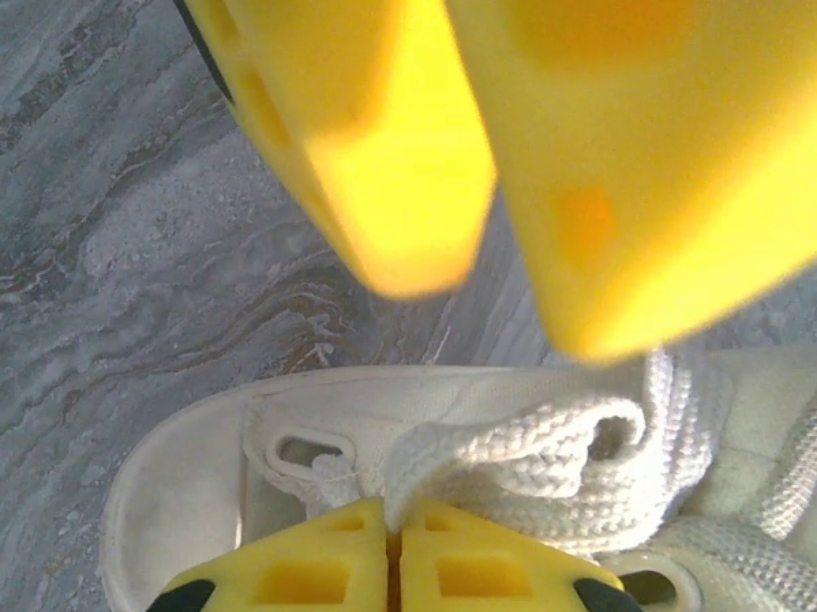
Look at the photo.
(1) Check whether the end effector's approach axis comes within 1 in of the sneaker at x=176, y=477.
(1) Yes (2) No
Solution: 2
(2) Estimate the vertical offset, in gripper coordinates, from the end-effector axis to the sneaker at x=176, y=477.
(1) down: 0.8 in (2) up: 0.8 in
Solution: 1
